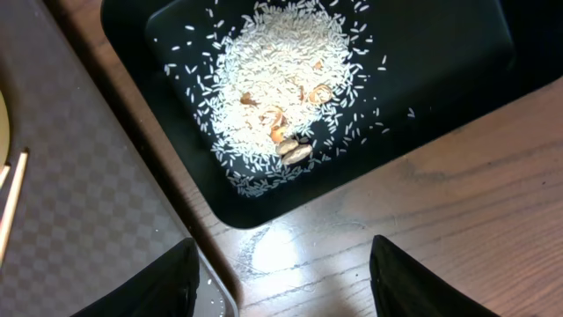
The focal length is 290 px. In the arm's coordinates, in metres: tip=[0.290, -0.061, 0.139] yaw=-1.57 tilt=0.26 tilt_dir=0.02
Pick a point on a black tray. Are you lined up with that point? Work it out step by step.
Black tray: pixel (442, 38)
Spot straight below the gripper: (280, 168)
Offset right in the image ≈ 0.124 m
Offset up in the image ≈ 0.105 m
Image right, in the arm's axes = (cos(yaw), sin(yaw)) = (cos(-1.57), sin(-1.57)) = (0.001, -1.000)
Image up, in the arm's axes = (-sin(yaw), cos(yaw)) = (1.000, 0.001)
Move = offset right * image right + offset up * image up = 0.124 * (0.001, -1.000) + 0.105 * (1.000, 0.001) = (0.105, -0.124) m
New position = tip + move = (0.290, -0.061) + (0.105, -0.124) = (0.395, -0.185) m
Length of the move = sqrt(0.105^2 + (-0.124)^2) = 0.162 m
Lined up (within 0.02 m)? 0.162 >= 0.02, so no
